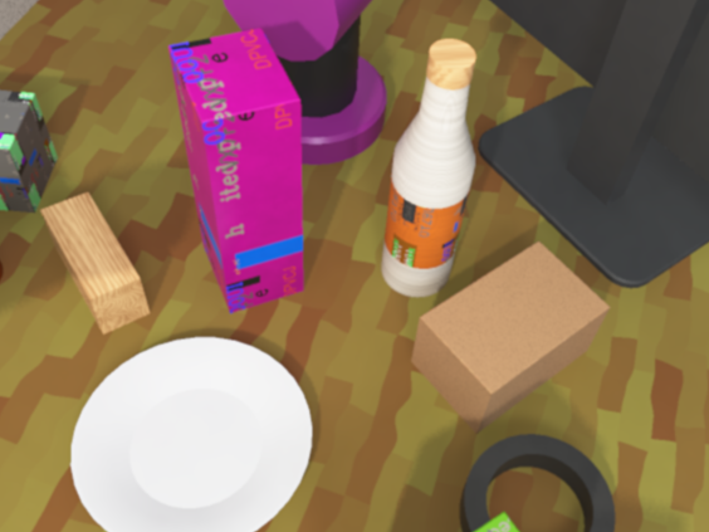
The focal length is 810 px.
**Question:** Checking: how far is the bottle at (431, 177) from my camera right now? [cm] Just the number.
**Answer:** 57.2

**Question:** does the point at (195, 141) sit further than 25 cm away from the lens
Reply YES or NO.
**Answer:** YES

**Question:** Where along the depth axis is the point at (474, 523), counting from the camera? [cm] Just the number.
**Answer:** 54.6

**Question:** Identify the one closer to the camera: the point at (40, 58) or the point at (322, 442).
**Answer:** point at (322, 442)

**Question:** Please report the distance between the lens and the point at (311, 97). [cm] Just the number.
**Answer:** 74.0

**Question:** does the point at (269, 38) sit further than 100 cm away from the lens
Reply YES or NO.
**Answer:** NO

**Question:** The point at (597, 40) — depth? [cm] Just the number.
**Answer:** 69.9

